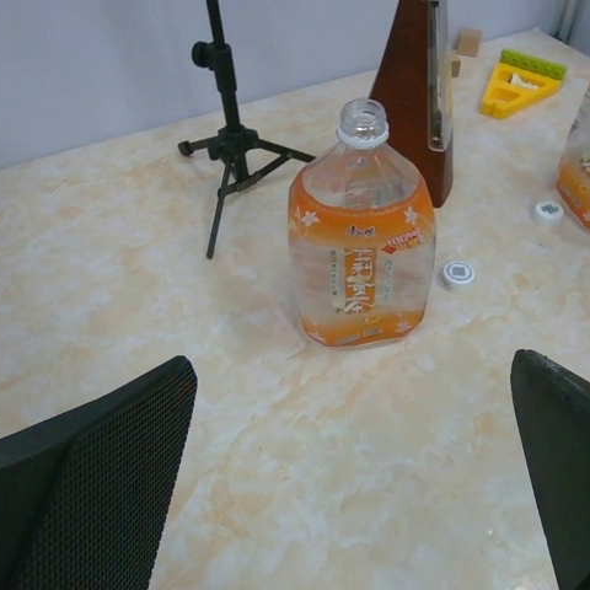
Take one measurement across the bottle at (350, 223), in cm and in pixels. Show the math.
Physical size ≈ 9.6 cm
Opposite edges: (288, 223), (434, 223)
Apparent size = 434 - 288 = 146 px
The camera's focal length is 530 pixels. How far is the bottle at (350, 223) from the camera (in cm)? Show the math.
Depth = focal length · physical size / apparent size = 530 · 9.6 / 146 = 34.8 cm
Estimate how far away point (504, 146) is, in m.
0.646
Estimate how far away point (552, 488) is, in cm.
10.9
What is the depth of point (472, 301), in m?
0.479
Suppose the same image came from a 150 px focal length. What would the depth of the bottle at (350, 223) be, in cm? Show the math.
Depth = focal length · physical size / apparent size = 150 · 9.6 / 146 = 9.9 cm
